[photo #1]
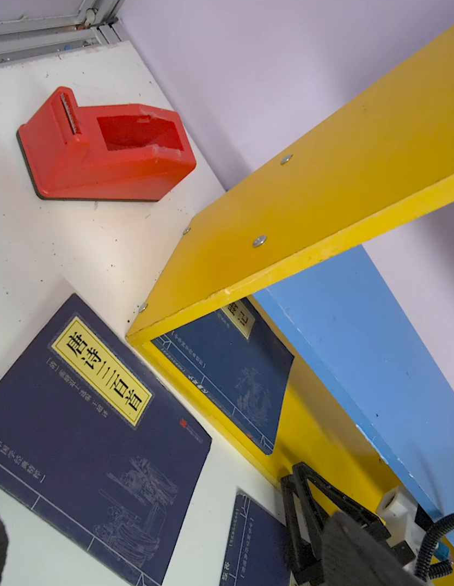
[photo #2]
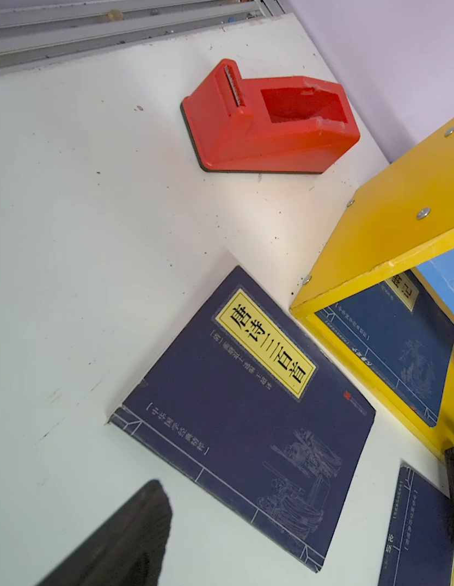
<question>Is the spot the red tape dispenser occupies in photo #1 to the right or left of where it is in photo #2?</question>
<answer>left</answer>
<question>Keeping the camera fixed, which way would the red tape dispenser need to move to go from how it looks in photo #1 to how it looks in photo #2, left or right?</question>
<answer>right</answer>
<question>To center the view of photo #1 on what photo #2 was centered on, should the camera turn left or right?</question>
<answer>left</answer>
